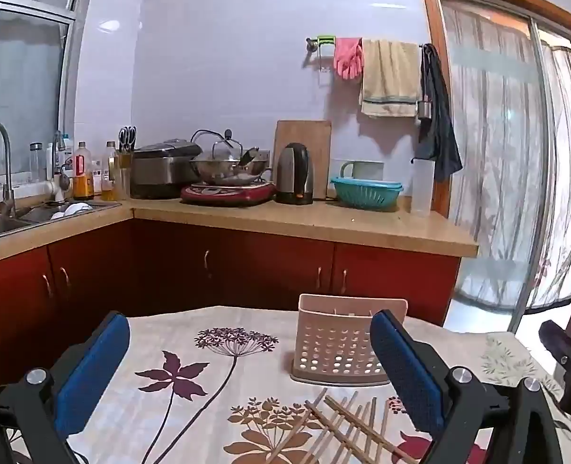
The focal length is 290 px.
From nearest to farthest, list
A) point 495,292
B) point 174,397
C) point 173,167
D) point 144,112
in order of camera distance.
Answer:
point 174,397
point 173,167
point 495,292
point 144,112

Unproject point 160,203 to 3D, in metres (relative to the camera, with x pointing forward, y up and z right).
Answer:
(1.025, 0.108, -0.468)

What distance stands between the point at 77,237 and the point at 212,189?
0.499 meters

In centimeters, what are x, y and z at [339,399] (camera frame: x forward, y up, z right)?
(41.8, -27.4, 9.6)

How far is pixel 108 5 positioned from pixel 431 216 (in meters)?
2.031

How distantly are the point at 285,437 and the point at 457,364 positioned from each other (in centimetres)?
38.7

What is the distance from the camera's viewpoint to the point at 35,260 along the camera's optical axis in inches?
22.44

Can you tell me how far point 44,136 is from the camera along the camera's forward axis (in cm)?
110.2

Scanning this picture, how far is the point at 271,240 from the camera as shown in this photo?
845 mm

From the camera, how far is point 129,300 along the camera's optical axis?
969 mm

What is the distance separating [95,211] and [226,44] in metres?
1.082

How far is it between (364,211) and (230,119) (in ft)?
2.673

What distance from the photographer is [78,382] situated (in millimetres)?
60

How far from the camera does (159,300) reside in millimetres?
1025

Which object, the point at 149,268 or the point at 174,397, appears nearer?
the point at 174,397

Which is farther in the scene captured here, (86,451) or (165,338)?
(165,338)

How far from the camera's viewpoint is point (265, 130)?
1339 millimetres

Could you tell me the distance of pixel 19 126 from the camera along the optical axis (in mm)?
945

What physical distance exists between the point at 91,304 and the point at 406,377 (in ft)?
3.237

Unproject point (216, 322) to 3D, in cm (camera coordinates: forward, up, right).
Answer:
(64.5, -21.2, -15.7)

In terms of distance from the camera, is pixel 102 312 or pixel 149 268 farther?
pixel 149 268

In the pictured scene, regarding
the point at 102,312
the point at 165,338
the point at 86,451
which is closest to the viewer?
the point at 86,451

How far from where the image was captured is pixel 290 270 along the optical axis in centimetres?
85.1
